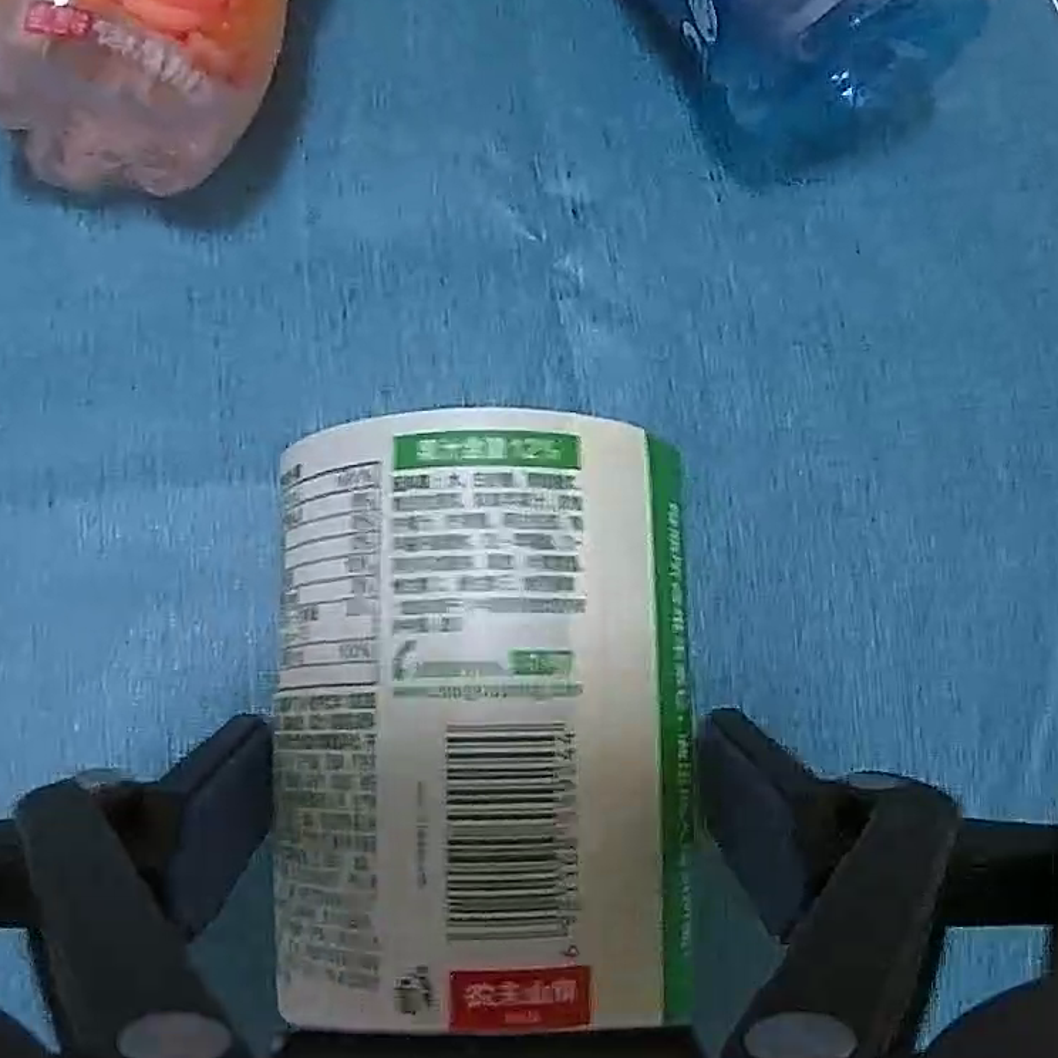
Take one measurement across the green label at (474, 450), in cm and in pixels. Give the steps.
True size ≈ 2.4 cm
Edges: (393, 450), (579, 450)
Apparent size = 579 - 393 = 186 px
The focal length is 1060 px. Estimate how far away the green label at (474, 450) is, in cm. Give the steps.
Distance = focal length * true size / apparent size = 1060 * 2.4 / 186 = 13.7 cm
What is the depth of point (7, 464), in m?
0.184
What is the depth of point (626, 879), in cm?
12.4
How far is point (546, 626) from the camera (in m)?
0.129
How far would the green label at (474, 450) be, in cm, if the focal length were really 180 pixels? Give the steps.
Distance = focal length * true size / apparent size = 180 * 2.4 / 186 = 2.3 cm
